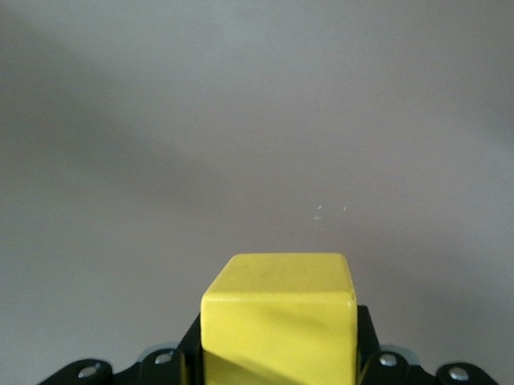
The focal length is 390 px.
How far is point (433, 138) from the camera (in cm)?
38.9
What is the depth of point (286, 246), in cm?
42.2
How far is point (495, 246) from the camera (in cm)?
40.1
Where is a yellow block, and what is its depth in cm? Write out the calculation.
Pixel: (278, 313)
Endpoints: (202, 338), (356, 338)
Size in the image = 356 - 202 = 154 px
Physical size ≈ 5.0 cm
Distance from the camera = focal length × physical size / size in the image = 390 × 5.0 / 154 = 12.7 cm
